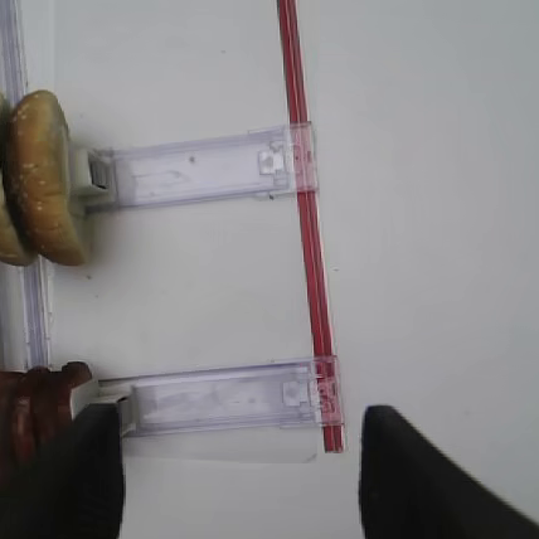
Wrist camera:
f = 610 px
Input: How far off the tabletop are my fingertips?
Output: roughly 22.9 centimeters
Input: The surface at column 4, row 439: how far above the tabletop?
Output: roughly 6.5 centimeters
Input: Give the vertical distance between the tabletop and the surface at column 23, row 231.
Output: roughly 6.7 centimeters
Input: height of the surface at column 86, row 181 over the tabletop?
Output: roughly 4.4 centimeters
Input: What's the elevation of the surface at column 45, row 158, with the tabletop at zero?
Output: roughly 8.0 centimeters
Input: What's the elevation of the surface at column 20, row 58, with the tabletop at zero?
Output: roughly 0.0 centimeters
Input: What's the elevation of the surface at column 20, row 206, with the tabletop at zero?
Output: roughly 7.5 centimeters
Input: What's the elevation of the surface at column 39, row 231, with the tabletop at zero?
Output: roughly 7.0 centimeters
